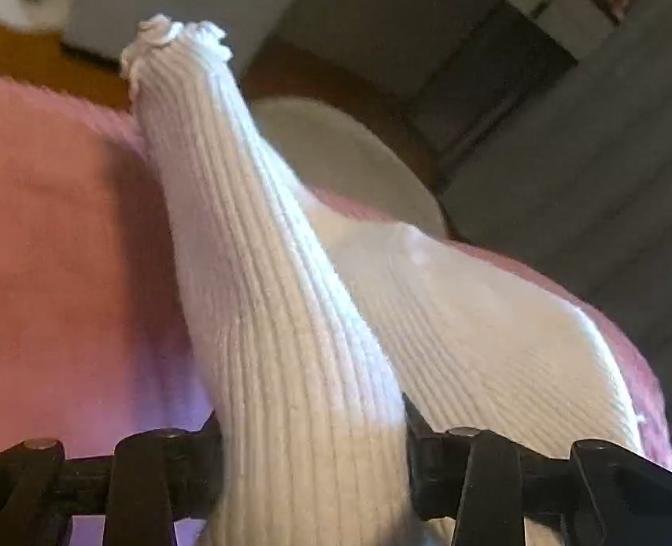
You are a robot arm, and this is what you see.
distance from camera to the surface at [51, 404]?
19.6 centimetres

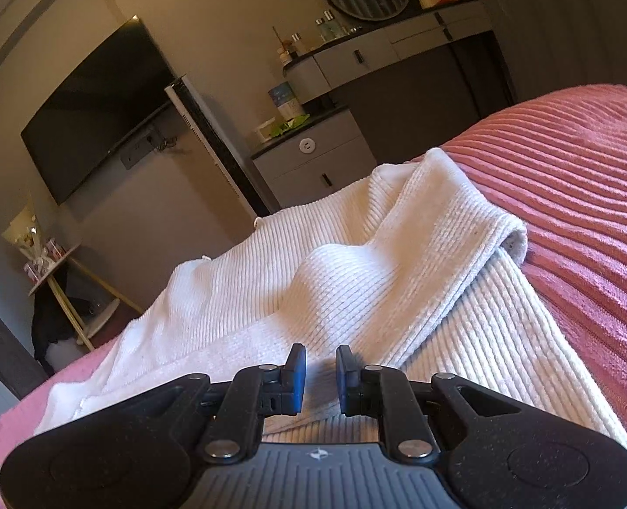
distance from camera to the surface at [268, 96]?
139.6 centimetres

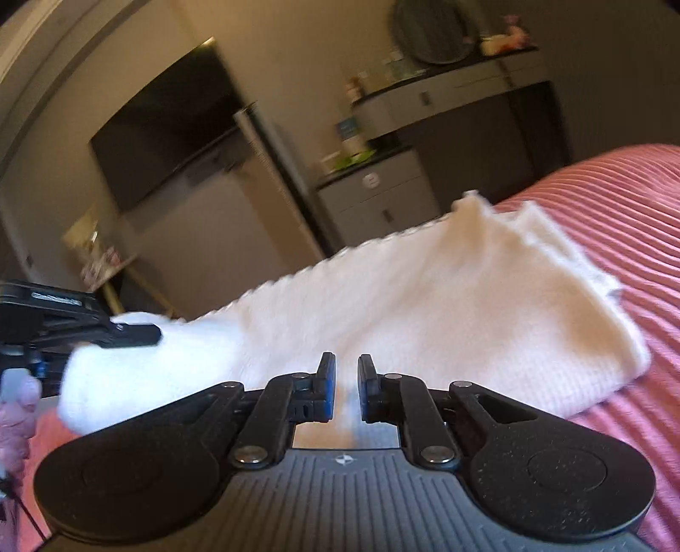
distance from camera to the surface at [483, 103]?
133.1 centimetres

